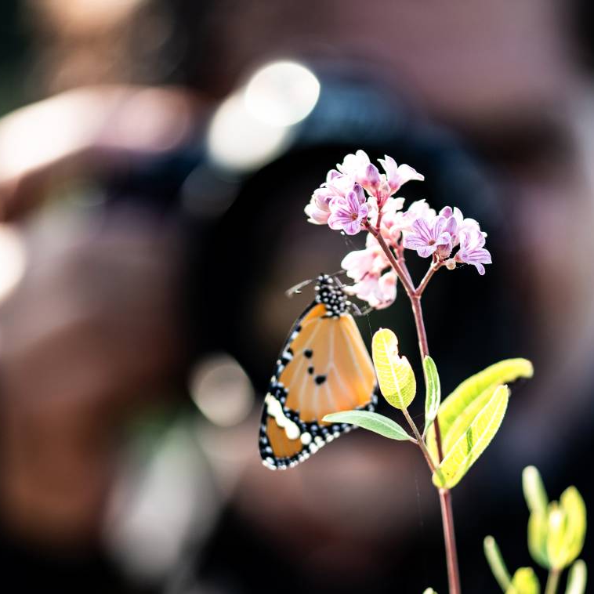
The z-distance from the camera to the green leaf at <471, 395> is 24.9 centimeters.
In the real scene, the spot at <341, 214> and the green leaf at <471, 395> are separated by 4.8 centimeters, point to point.
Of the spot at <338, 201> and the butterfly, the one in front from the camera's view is the spot at <338, 201>.
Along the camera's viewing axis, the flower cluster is 25.4 centimeters out.
